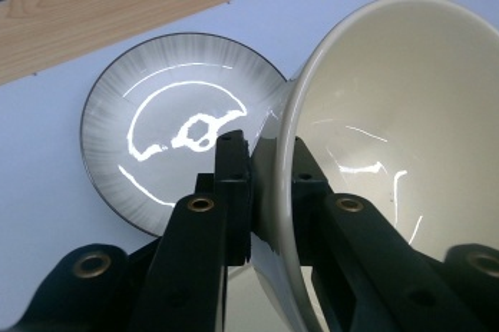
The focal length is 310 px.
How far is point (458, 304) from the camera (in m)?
0.05
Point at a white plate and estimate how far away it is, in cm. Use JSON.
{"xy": [187, 89], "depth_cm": 28.1}
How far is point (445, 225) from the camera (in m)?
0.16
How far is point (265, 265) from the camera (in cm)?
8.8
